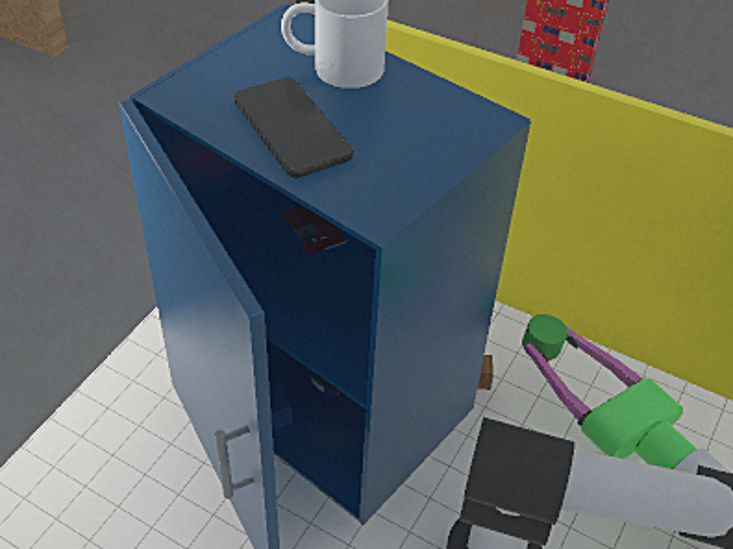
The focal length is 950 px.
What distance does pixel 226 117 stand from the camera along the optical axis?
972 millimetres

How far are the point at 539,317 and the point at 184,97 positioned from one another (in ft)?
1.915

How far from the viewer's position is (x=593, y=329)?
6.386 feet

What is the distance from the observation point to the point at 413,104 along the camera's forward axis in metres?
0.996

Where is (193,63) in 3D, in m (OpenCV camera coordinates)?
(-0.191, -0.233, 1.036)

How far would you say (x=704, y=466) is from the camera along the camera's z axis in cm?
114.9

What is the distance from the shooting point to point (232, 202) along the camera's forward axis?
4.039 ft

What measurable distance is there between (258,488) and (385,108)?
42.8 centimetres

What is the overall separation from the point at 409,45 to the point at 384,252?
943 mm

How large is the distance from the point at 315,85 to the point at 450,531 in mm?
568

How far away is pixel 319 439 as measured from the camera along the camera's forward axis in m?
1.296

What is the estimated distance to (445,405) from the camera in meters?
1.237

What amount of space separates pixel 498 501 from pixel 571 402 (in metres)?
0.281

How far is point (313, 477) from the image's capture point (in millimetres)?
1254

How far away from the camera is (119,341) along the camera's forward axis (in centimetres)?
241.2

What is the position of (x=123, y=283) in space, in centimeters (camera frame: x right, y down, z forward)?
(-66.3, 2.5, 254.8)

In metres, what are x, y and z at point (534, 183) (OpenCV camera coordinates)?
(0.307, -0.167, 1.778)
